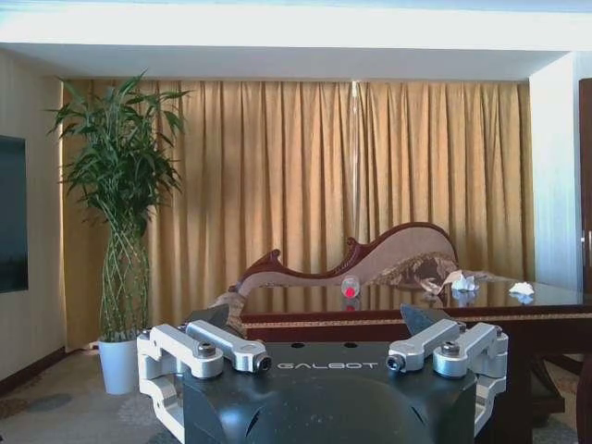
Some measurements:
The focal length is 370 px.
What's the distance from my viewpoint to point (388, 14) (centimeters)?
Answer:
243.2 centimeters
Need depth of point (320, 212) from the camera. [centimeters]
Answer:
324.6 centimeters
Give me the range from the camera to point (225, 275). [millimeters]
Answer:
3201 millimeters
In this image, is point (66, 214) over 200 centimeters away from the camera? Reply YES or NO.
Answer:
YES
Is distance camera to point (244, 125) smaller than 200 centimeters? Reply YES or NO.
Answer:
NO
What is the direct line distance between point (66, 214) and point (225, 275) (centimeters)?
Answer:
142.8 centimeters
